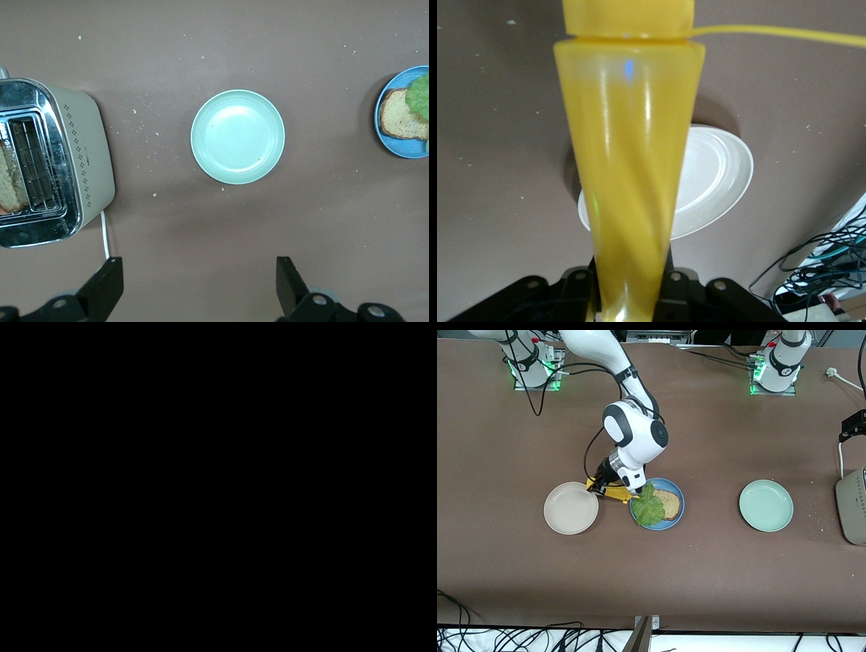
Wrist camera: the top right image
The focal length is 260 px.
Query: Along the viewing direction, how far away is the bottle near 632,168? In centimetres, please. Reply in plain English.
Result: The camera is separated from the bottle near 632,168 by 10.0 centimeters.
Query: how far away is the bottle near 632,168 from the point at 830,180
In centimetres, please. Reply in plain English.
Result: distance from the point at 830,180 to the bottle near 632,168 is roughly 45.0 centimeters
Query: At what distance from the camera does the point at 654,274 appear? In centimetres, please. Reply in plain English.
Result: The point at 654,274 has a depth from the camera of 10.9 centimeters.
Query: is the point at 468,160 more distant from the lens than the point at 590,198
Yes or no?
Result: yes
